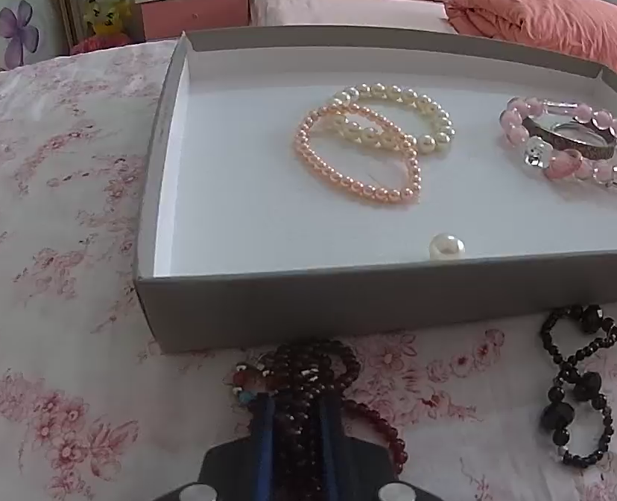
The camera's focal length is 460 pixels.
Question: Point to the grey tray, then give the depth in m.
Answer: 448,296, 0.133 m

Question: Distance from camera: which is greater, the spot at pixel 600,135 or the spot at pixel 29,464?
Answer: The spot at pixel 600,135

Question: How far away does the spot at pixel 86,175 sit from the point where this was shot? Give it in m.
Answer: 0.204 m

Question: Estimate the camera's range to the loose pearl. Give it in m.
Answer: 0.161 m

